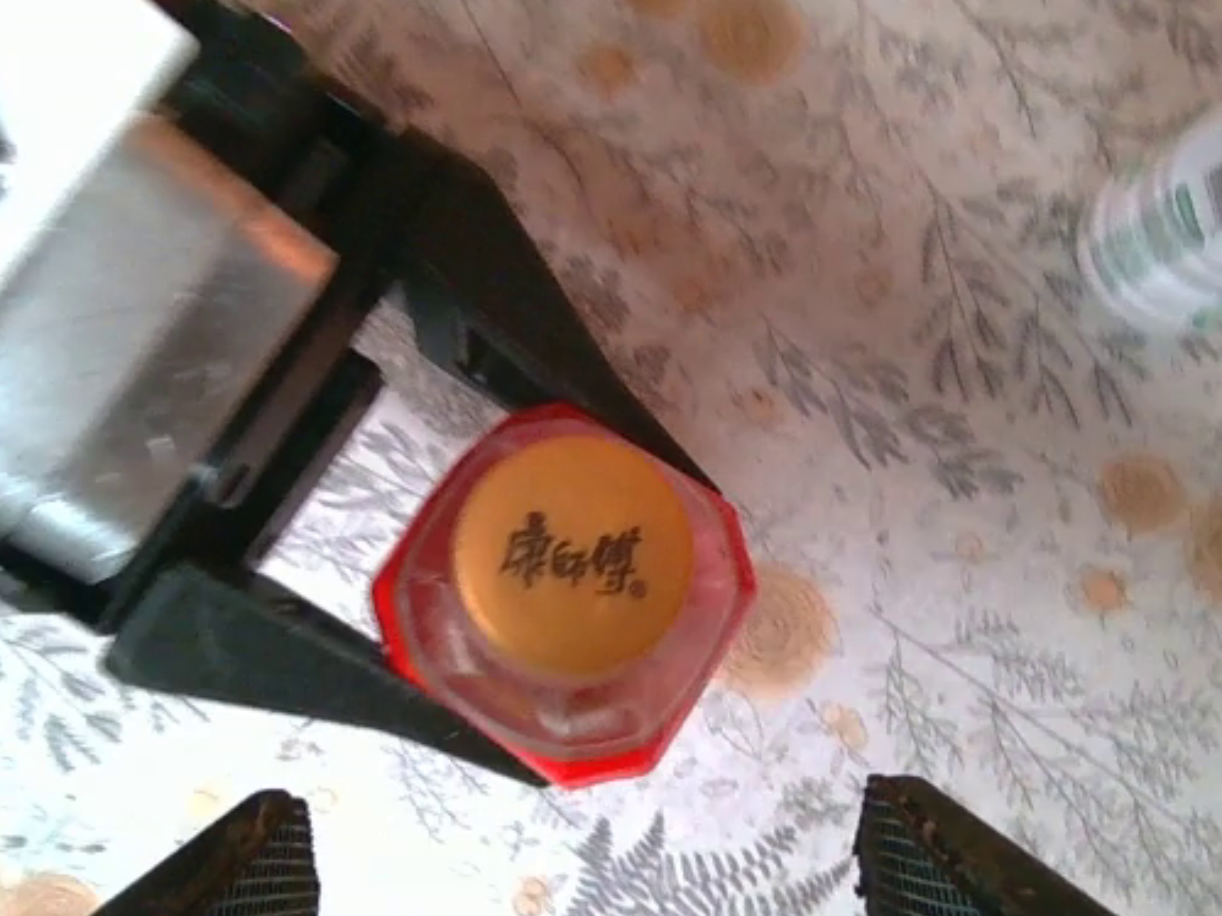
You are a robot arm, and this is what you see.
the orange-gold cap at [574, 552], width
2.8 cm
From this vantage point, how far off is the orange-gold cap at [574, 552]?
11.1 cm
